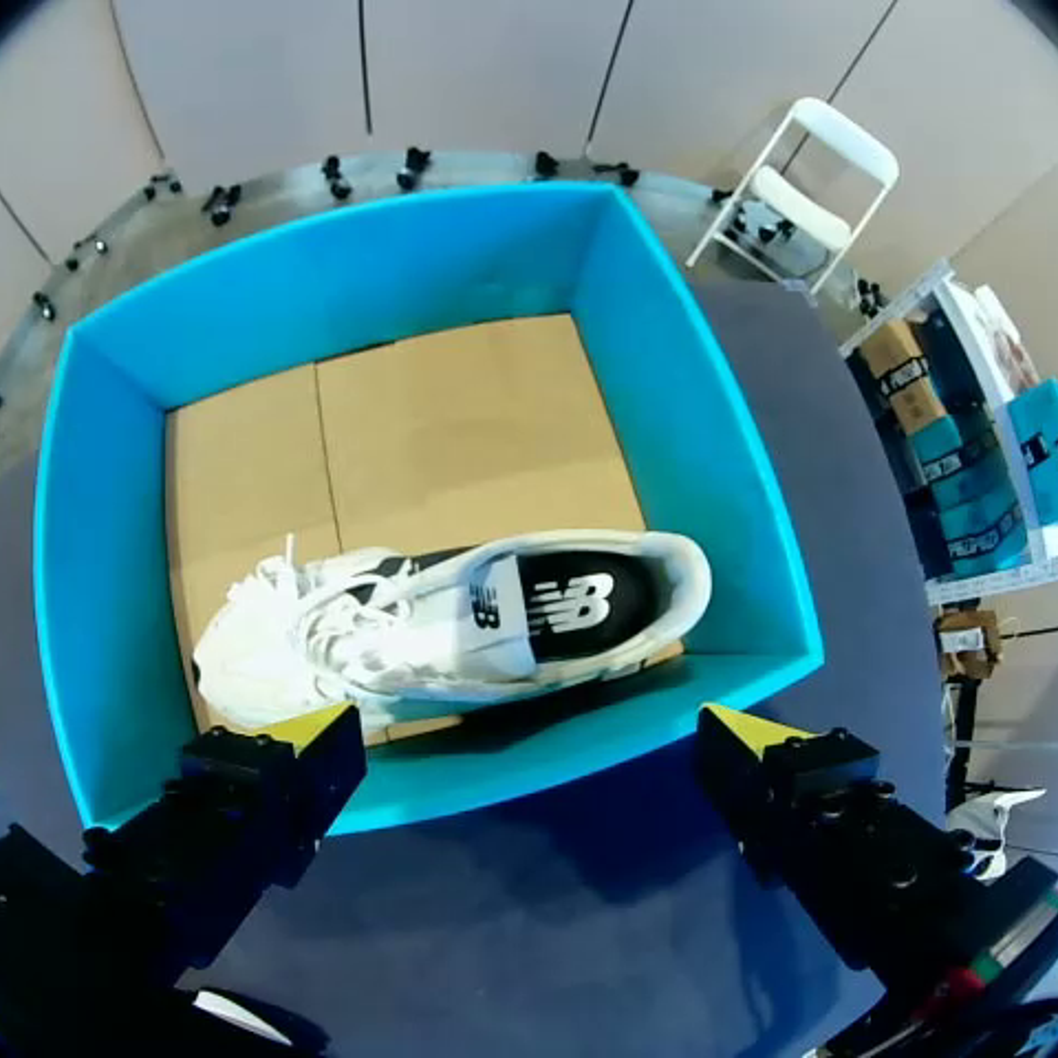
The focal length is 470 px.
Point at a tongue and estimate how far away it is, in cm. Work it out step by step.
Position in the image: (468, 627)
Edges: (457, 584), (475, 677)
Size in pixels = √((475 − 457)² + (677 − 584)²) = 95 px
Physical size ≈ 4.0 cm
Depth = focal length × physical size / size in pixels = 470 × 4.0 / 95 = 19.8 cm
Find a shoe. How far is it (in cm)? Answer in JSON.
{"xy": [336, 640], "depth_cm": 20.1}
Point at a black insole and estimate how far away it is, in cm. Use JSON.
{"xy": [591, 600], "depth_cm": 26.3}
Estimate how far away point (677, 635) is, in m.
0.202
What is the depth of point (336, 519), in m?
0.296
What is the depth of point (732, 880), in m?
0.280
